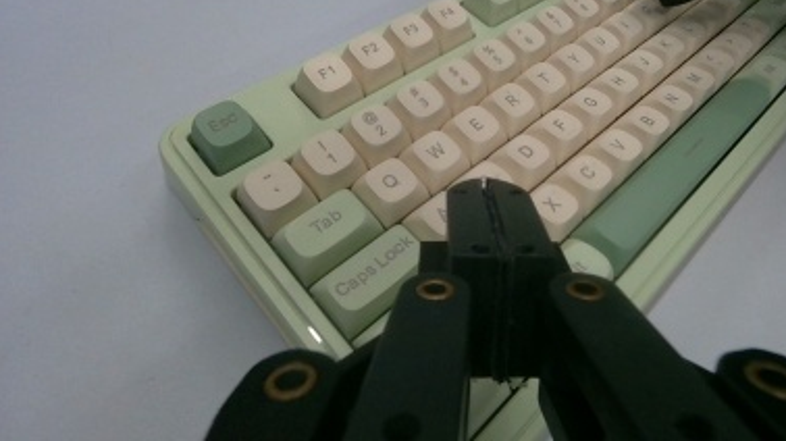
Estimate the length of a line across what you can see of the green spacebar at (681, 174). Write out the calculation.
True span ~ 1.7 cm
Endpoints: (658, 151), (695, 188)
Span in pixels = sqrt((695 - 658)**2 + (188 - 151)**2) = 52 px
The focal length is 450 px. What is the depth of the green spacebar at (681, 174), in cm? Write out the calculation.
Depth = focal length * true span / span in pixels = 450 * 1.7 / 52 = 14.7 cm
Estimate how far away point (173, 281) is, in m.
0.147
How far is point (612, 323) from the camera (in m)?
0.060
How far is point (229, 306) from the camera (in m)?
0.144
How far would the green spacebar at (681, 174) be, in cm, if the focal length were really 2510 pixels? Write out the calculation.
Depth = focal length * true span / span in pixels = 2510 * 1.7 / 52 = 82.1 cm
